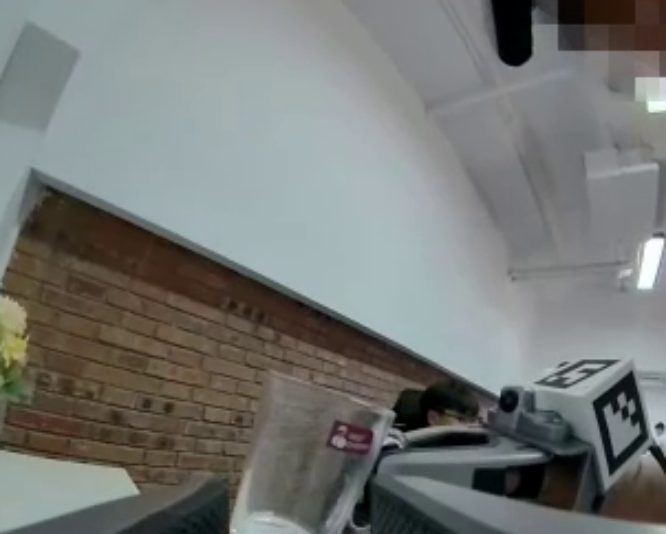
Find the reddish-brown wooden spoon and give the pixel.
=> Can't see any reddish-brown wooden spoon
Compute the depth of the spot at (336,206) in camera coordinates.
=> 141 cm
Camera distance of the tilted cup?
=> 15 cm
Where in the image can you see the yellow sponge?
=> Not in the image
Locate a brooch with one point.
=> Brooch not visible
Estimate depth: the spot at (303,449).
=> 15 cm
